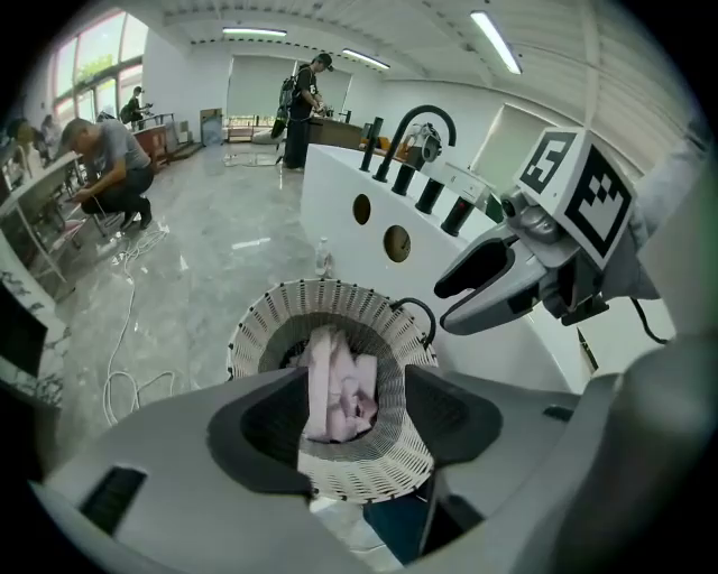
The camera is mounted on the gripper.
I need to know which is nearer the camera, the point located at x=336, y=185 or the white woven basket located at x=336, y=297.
The white woven basket
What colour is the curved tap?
The curved tap is black.
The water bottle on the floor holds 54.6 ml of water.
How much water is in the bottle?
The bottle holds 54.6 ml of water.
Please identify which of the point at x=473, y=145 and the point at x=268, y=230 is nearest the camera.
The point at x=268, y=230
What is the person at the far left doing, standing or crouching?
Crouching or sitting low
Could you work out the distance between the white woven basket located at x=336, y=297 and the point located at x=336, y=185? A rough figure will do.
Approximately 526 millimetres
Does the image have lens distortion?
Yes, it has a strong fisheye distortion with dark corners.
